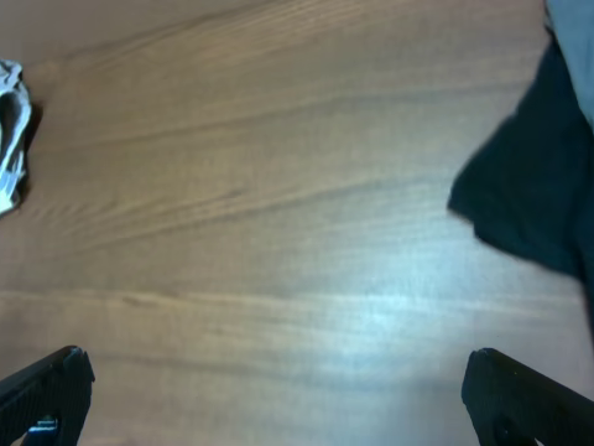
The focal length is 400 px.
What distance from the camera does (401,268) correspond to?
0.393 m

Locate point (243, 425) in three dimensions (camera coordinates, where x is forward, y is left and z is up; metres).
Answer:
(0.406, 0.055, -0.206)

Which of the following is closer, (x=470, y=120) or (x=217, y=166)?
(x=470, y=120)

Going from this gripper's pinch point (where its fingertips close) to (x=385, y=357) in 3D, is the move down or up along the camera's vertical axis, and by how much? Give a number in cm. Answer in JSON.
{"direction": "down", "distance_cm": 9.1}

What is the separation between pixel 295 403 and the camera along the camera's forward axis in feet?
1.298

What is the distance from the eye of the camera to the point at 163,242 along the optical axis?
48.4cm

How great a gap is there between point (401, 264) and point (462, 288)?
5.7 centimetres

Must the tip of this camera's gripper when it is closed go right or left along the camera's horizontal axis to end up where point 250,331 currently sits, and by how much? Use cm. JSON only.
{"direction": "left", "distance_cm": 4.5}

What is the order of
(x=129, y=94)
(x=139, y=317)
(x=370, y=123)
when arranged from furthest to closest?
1. (x=129, y=94)
2. (x=139, y=317)
3. (x=370, y=123)

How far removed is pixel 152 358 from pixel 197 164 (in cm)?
23.6

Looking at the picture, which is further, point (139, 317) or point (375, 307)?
point (139, 317)

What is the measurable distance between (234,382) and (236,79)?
1.176 ft

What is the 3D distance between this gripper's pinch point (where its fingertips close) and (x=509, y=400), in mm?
49

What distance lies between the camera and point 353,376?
385mm

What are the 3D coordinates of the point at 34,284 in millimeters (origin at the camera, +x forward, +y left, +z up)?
(535, 365, -85)

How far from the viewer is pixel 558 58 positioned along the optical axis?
1.239ft

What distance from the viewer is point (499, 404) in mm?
84

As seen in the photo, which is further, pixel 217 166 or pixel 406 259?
pixel 217 166

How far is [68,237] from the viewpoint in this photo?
53.4 cm

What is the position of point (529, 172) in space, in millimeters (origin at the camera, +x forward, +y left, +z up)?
(361, -203, 44)

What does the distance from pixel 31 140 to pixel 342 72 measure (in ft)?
1.604

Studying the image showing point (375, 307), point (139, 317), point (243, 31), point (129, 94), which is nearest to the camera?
point (375, 307)

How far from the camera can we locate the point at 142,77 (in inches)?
21.89

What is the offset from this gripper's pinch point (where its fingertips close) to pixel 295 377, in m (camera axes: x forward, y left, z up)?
(0.306, -0.002, -0.119)

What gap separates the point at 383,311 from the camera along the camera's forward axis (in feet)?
1.278

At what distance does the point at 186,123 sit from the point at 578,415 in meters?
0.513

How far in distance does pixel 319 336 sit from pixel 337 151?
195mm
